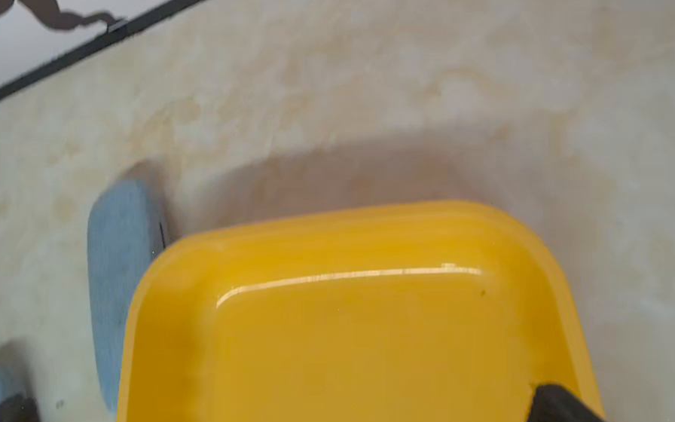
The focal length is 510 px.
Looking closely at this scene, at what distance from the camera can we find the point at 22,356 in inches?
16.20

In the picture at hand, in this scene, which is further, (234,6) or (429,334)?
(234,6)

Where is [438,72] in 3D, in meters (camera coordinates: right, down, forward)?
(0.074, -0.100, 0.384)

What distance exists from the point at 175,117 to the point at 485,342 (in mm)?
298

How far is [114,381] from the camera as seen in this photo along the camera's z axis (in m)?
0.350

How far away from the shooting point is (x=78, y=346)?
1.314 ft

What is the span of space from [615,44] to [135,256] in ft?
1.201

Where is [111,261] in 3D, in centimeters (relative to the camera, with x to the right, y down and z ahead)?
(-17.0, 3.3, 37.0)

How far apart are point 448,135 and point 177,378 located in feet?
0.797

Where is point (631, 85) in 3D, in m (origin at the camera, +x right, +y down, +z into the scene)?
(0.192, -0.080, 0.348)

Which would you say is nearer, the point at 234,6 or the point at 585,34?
the point at 585,34

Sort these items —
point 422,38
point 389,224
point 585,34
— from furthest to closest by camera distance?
point 422,38
point 585,34
point 389,224

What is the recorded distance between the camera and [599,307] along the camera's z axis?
323mm

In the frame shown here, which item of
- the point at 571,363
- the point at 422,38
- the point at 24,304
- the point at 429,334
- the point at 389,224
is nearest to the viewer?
the point at 571,363

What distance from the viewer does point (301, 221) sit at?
31.5 cm

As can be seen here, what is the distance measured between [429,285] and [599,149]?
5.40 inches

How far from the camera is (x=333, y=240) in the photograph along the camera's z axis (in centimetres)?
32.8

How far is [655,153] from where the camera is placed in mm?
336

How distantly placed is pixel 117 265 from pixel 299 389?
6.09 inches

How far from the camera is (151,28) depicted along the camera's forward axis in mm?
501

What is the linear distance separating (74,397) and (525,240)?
340 mm

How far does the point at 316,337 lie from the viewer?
1.156ft
